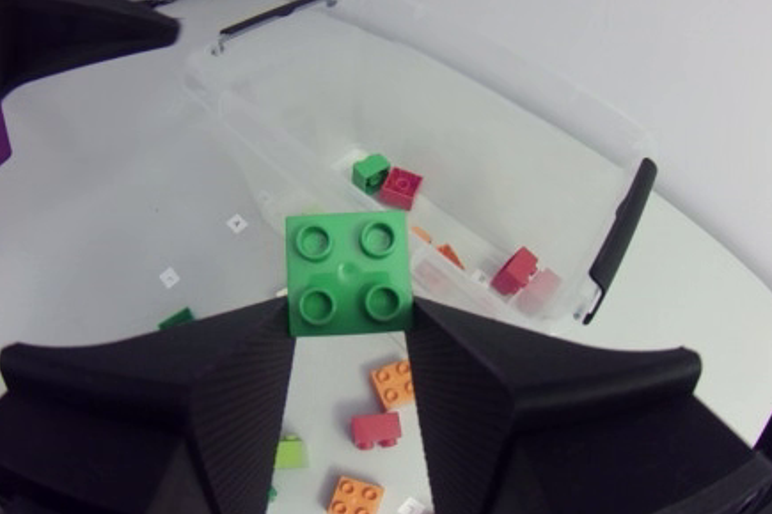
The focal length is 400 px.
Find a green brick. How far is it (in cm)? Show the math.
Position in the image: (346, 275)
Endpoints: (287, 276), (408, 270)
Size in pixels = sqrt((408 - 287)^2 + (276 - 270)^2) = 121 px
Real size ≈ 3.0 cm
Depth = focal length * real size / size in pixels = 400 * 3.0 / 121 = 9.9 cm
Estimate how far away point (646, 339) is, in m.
0.298
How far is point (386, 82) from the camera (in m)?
0.362
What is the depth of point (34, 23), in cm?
9.8
